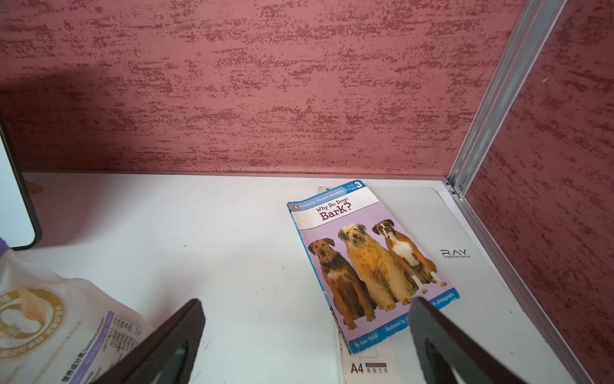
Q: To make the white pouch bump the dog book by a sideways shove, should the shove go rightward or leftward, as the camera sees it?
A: Rightward.
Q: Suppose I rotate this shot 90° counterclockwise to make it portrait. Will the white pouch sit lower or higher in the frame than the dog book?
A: Lower.
